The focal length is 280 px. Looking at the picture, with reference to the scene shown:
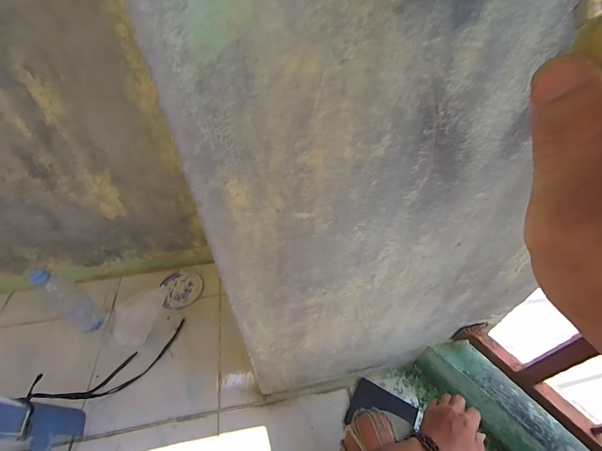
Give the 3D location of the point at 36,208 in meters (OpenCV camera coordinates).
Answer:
(-0.639, -0.041, 0.674)

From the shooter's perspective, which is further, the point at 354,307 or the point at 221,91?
the point at 354,307

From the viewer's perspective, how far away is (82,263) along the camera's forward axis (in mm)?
797

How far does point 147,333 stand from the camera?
2.308 ft

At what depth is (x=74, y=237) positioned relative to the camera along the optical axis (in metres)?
0.741

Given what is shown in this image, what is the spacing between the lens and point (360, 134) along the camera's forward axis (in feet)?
0.701

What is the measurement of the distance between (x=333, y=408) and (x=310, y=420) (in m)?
0.057

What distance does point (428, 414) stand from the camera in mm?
451

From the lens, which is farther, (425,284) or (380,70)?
(425,284)

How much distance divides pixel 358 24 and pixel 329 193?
0.398 ft

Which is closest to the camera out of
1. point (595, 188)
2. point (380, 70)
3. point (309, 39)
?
point (595, 188)

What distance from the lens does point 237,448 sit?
1.924 feet

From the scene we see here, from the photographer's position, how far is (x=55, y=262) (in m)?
0.779

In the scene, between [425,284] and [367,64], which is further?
[425,284]

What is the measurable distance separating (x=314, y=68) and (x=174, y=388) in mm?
755

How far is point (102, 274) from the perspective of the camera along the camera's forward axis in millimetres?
846

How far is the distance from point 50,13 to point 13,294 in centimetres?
79.8

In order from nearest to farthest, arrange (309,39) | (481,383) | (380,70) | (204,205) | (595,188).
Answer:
(595,188) < (309,39) < (380,70) < (204,205) < (481,383)

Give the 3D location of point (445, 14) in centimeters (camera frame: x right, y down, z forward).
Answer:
(8.6, -12.6, 17.0)

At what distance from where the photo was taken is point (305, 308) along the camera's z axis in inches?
15.40

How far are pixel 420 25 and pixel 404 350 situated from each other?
0.617m

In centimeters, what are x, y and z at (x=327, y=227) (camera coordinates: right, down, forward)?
(2.6, 0.2, 27.9)

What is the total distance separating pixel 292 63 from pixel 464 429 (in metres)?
0.521
